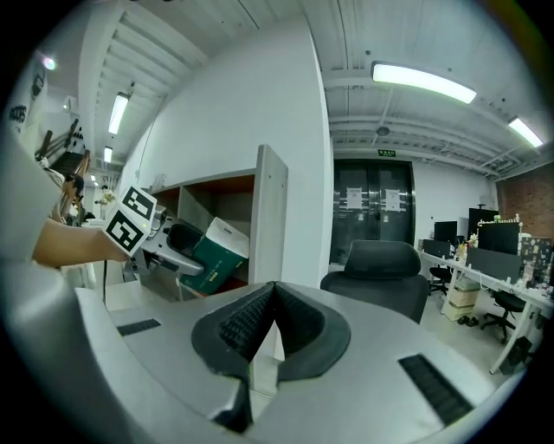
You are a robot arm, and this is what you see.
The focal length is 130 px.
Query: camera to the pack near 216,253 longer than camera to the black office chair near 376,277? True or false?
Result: False
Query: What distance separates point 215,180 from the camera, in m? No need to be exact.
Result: 0.27 m
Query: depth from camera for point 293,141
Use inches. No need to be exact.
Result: 14 in
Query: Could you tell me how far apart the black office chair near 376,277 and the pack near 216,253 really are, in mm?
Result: 631 mm
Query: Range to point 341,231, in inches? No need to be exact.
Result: 107 in
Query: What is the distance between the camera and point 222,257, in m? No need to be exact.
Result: 0.22 m
